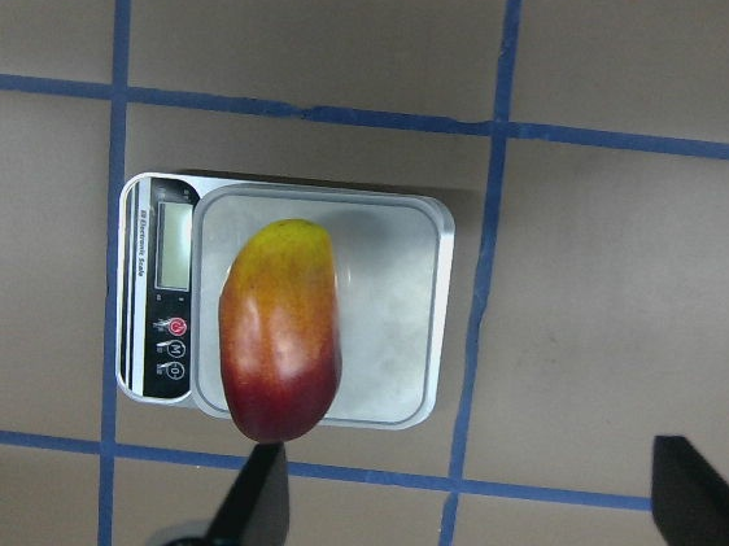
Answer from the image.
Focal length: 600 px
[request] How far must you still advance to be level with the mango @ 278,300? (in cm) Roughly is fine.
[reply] 14
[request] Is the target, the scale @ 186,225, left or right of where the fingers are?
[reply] left
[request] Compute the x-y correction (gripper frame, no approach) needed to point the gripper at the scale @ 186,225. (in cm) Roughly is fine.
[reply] left by 16, then up by 4
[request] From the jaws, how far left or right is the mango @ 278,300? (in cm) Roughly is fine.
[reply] left by 8
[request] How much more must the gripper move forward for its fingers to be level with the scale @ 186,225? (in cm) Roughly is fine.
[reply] 21
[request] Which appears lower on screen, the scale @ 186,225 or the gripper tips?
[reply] the gripper tips
